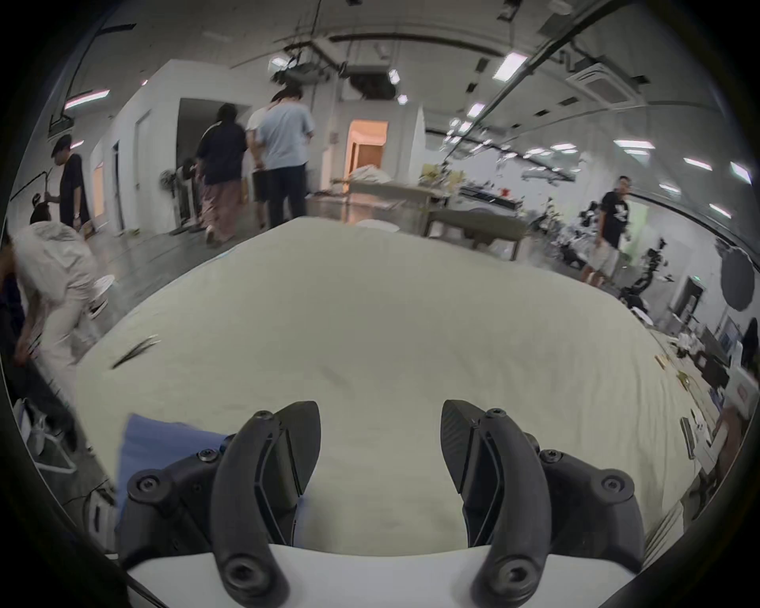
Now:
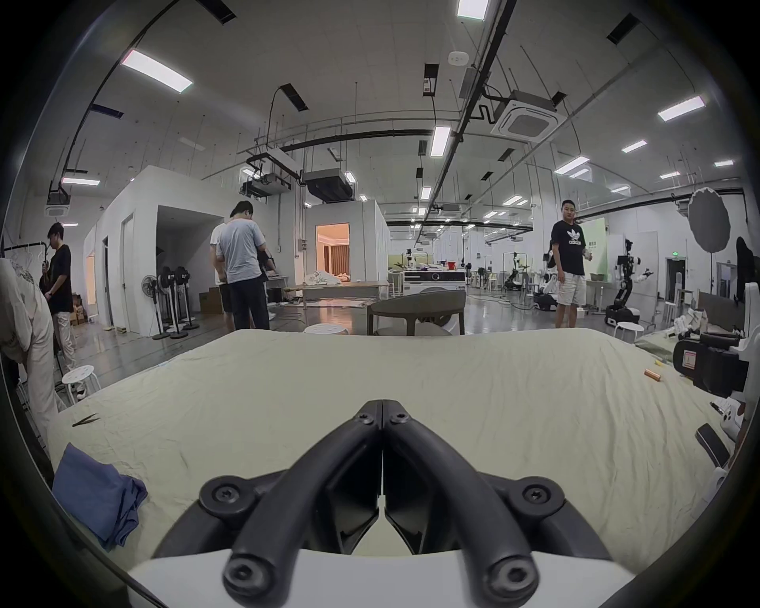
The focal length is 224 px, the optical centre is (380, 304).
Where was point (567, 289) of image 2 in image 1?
[599, 255]
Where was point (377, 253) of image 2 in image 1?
[411, 158]
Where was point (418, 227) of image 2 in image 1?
[455, 141]
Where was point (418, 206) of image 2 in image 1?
[461, 121]
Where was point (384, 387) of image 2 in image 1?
[478, 297]
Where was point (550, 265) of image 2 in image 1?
[584, 224]
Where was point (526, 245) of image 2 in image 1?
[562, 193]
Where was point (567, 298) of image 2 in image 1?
[597, 263]
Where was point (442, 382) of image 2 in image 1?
[521, 304]
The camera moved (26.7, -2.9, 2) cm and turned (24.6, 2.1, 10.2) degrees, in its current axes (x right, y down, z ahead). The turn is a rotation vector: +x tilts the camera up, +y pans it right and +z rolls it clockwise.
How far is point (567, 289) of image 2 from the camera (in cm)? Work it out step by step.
Match in image 1: (599, 255)
Lens distortion: too large to triangulate
Estimated depth ≈ 200.4 cm
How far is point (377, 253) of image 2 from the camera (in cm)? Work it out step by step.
Match in image 1: (411, 158)
Lens distortion: too large to triangulate
Estimated depth ≈ 689.4 cm
